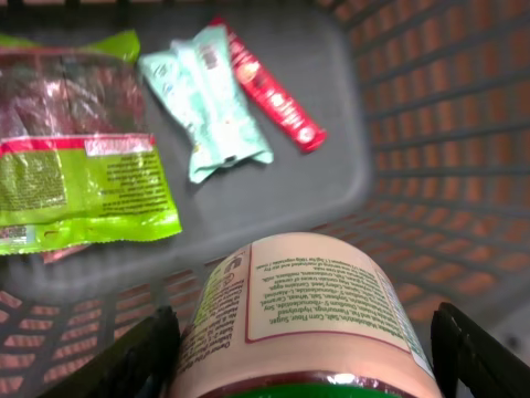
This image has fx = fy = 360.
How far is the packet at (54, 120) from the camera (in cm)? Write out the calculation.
Actual span: about 14.1 cm
Endpoints: (47, 50), (68, 247)
Span in pixels = sqrt((68 - 47)^2 + (247 - 50)^2) = 198 px
Depth = focal length * actual span / span in pixels = 360 * 14.1 / 198 = 25.6 cm
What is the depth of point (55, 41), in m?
0.285
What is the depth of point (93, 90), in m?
0.262
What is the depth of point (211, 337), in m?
0.073
